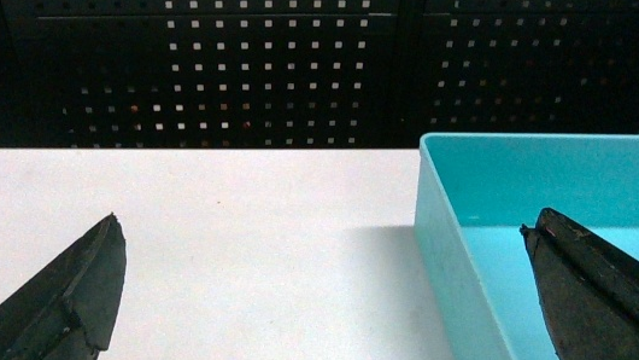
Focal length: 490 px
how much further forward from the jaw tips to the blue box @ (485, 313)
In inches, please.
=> approx. 4.1 in
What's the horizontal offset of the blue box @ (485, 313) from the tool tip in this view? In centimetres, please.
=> right 10.2 cm
